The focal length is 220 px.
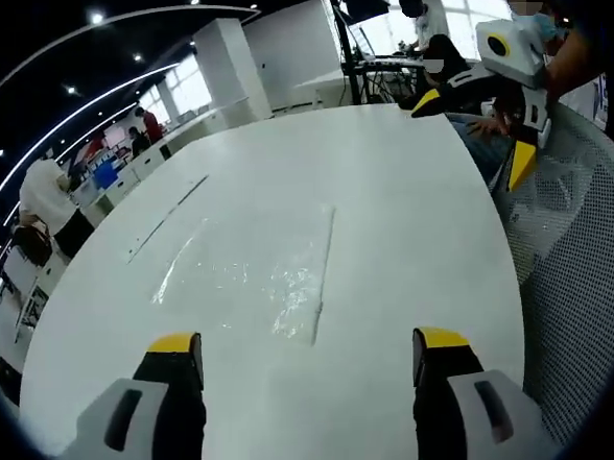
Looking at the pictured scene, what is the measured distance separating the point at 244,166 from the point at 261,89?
4483 mm

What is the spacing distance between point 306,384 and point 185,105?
633.9 centimetres

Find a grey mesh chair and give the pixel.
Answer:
(582, 272)

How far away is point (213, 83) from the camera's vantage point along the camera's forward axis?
144.59 inches

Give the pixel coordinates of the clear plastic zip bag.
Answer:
(253, 267)

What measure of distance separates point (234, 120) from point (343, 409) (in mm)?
4673

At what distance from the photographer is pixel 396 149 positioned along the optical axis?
0.367 m

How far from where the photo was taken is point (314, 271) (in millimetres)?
220

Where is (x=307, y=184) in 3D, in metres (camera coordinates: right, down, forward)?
(0.001, -0.073, 0.349)

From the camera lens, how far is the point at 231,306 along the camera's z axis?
212mm

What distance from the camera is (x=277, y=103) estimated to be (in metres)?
4.423

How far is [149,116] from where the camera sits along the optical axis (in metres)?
3.209

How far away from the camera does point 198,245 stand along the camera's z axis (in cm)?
30.7

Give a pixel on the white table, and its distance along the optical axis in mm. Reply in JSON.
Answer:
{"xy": [404, 178], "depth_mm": 294}

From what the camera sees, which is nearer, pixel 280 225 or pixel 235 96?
pixel 280 225

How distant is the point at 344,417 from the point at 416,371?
77 mm

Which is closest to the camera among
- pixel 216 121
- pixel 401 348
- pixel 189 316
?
pixel 401 348

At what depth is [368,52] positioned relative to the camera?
2.048 ft

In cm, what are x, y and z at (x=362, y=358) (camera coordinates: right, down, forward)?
(4.3, 9.8, 14.5)

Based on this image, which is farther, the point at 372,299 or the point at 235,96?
the point at 235,96
